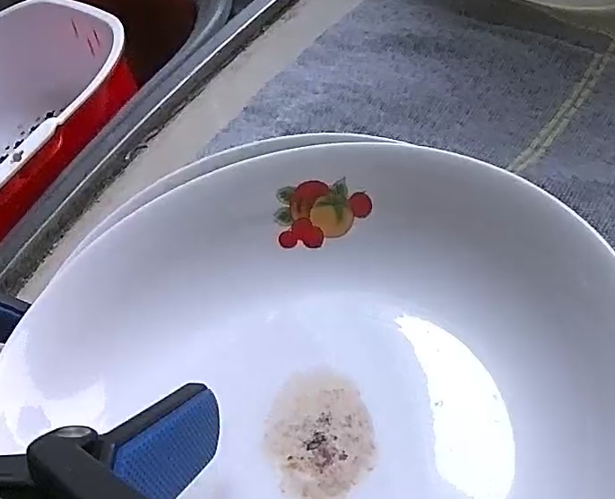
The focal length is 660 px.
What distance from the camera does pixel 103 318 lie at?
0.171m

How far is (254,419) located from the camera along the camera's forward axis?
0.166 meters

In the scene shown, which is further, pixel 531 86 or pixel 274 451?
pixel 531 86

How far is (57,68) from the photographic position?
1.387 ft

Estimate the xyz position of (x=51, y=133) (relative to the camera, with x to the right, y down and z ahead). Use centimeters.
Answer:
(-12.6, -5.5, 30.2)

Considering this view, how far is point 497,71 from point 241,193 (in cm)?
13.8

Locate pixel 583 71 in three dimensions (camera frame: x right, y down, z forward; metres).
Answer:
(0.110, -0.073, 0.245)

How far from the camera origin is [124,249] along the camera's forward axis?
0.575 feet

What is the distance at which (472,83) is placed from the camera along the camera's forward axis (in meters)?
0.257

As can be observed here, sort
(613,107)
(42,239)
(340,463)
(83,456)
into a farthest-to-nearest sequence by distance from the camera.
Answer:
(42,239) > (613,107) > (340,463) > (83,456)

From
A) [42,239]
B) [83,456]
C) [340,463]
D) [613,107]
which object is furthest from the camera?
[42,239]

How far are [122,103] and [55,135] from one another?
4.5 centimetres

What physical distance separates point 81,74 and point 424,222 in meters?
0.327

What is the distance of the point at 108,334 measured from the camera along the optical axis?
6.66 inches

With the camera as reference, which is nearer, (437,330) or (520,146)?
(437,330)

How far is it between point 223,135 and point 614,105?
0.162 metres

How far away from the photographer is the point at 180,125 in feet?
0.986

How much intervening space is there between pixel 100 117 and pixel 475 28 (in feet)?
0.620

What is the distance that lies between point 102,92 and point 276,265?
0.648 ft

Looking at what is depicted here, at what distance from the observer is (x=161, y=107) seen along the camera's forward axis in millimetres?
304

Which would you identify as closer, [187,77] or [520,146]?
[520,146]

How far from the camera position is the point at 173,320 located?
6.81 inches

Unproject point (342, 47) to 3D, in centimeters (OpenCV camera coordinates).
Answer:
(1.4, -9.3, 29.4)
